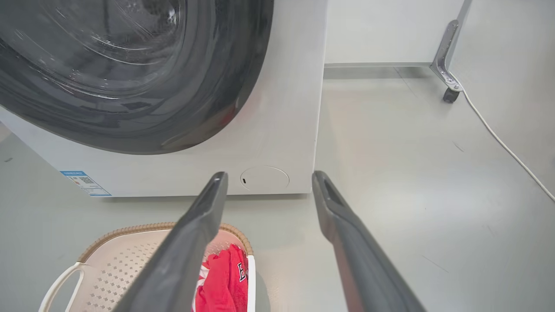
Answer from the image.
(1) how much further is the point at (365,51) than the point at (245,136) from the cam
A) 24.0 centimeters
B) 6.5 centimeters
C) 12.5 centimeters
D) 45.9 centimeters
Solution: D) 45.9 centimeters
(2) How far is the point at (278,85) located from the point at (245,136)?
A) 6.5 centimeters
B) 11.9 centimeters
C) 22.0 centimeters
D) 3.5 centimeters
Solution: B) 11.9 centimeters
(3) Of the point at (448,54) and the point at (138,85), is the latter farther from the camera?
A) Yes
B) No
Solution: B) No
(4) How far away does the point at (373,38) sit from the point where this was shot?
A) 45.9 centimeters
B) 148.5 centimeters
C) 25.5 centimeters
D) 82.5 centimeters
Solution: D) 82.5 centimeters
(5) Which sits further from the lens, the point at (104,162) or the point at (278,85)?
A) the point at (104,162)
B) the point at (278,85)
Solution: A) the point at (104,162)
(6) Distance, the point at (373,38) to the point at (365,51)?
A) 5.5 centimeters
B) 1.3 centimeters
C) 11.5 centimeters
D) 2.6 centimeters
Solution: A) 5.5 centimeters
